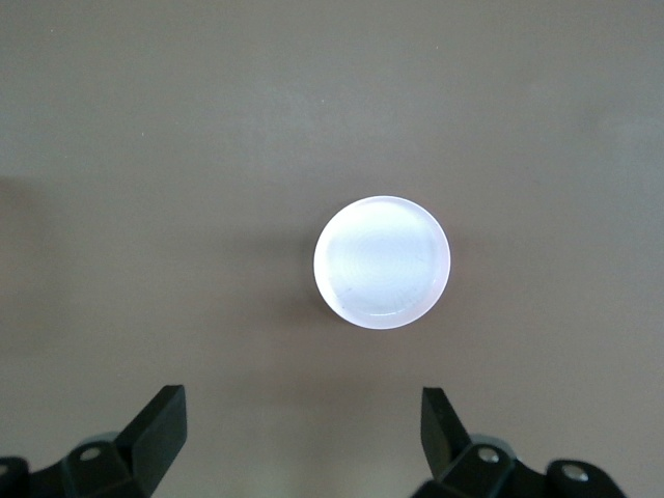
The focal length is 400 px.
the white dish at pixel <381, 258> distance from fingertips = 16.0 inches.
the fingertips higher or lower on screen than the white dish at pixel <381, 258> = Lower.
